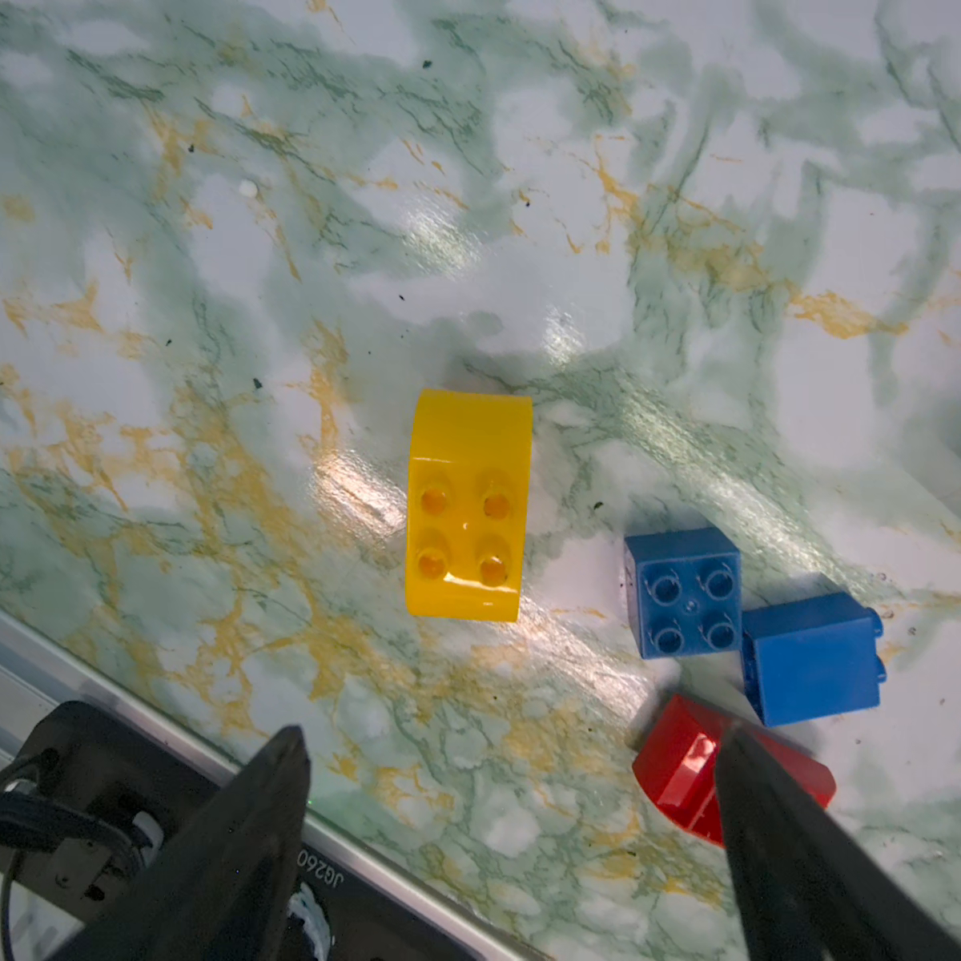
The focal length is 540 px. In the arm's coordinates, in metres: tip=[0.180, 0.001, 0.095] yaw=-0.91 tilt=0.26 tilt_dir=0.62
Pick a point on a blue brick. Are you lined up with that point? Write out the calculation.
Blue brick: pixel (681, 565)
Where the gripper would land: (499, 603)
Error right in the picture ≈ 0.056 m
Error up in the picture ≈ 0.002 m
Picture right, in the arm's axes = (cos(yaw), sin(yaw)) = (cos(-0.91), sin(-0.91)) = (0.614, -0.790)
Picture up, in the arm's axes = (-sin(yaw), cos(yaw)) = (0.790, 0.614)
Move = error right · picture right + error up · picture up = 0.056 · (0.614, -0.790) + 0.002 · (0.790, 0.614) = (0.036, -0.043) m
New position = tip + move = (0.180, 0.001) + (0.036, -0.043) = (0.216, -0.042) m
Distance to move = √(0.036² + (-0.043)²) = 0.056 m
Lined up (within 0.02 m)? 0.056 ≥ 0.02, so no
